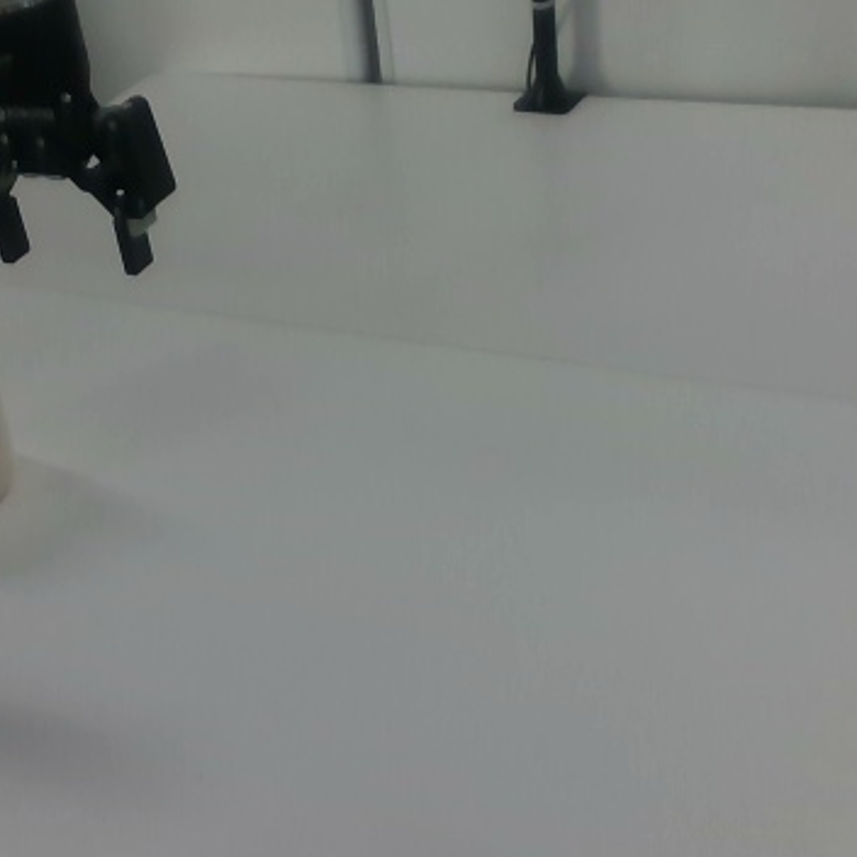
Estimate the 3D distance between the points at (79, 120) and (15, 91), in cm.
3.9
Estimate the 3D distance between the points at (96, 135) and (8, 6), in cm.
9.0
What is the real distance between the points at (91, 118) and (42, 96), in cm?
3.1
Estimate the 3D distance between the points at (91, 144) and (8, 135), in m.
0.05
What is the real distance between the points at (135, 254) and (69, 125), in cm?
8.4
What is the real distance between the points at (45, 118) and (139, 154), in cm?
6.0
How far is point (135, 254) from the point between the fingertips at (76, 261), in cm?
5.2
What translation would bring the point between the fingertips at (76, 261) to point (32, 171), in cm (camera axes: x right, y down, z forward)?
-1.8, -4.8, -4.0
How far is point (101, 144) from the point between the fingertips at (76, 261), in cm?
8.0
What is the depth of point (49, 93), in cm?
80.8
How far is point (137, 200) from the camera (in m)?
0.83
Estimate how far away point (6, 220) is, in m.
0.90
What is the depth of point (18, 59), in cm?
79.3
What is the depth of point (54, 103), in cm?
82.2
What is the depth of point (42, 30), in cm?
79.3
